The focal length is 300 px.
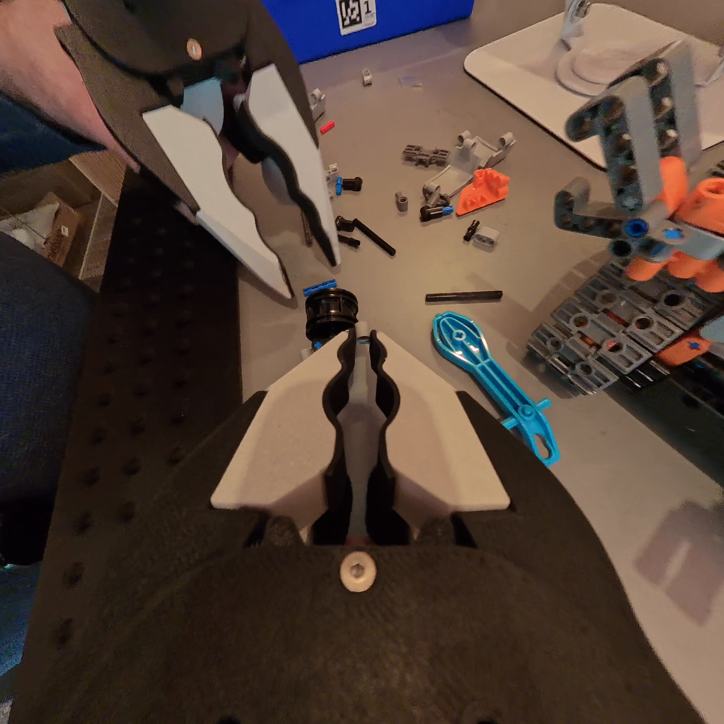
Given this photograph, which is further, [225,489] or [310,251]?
[310,251]

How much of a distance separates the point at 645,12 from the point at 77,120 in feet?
1.636

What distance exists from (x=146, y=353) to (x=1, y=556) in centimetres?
11.1

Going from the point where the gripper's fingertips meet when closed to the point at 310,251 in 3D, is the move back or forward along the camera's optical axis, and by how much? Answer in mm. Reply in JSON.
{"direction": "forward", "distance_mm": 80}

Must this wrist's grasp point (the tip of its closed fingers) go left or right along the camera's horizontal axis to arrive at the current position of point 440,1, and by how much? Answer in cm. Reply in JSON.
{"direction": "right", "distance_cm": 8.4}

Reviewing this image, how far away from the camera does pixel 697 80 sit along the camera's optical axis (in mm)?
240

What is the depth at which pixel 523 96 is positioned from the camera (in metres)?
0.268

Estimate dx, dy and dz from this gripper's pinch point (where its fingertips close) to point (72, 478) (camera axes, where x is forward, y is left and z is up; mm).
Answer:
(8, 153, -76)

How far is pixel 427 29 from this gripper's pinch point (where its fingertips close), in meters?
0.422

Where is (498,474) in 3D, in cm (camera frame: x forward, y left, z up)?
(7.0, -3.1, -2.6)

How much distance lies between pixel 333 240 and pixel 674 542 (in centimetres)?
22.6

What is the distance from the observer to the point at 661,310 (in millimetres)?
118

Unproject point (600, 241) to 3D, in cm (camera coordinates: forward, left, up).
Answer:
(19.9, -15.7, 7.9)

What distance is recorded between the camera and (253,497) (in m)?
0.064

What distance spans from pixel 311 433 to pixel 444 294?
14.6 cm

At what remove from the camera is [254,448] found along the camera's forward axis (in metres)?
0.075

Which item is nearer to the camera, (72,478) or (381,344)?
(381,344)

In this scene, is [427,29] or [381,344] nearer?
[381,344]

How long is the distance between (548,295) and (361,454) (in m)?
0.150

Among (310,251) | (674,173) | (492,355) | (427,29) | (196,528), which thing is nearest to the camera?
(196,528)

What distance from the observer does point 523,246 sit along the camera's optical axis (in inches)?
8.13

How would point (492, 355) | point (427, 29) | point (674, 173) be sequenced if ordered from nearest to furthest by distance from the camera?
point (674, 173) → point (492, 355) → point (427, 29)

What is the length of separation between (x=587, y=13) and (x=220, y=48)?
0.349 meters

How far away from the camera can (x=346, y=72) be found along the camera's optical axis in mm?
333

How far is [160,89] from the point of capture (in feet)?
0.461

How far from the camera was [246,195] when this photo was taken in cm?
27.0

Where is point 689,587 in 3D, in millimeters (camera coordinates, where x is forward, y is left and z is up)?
(124, -134, -92)
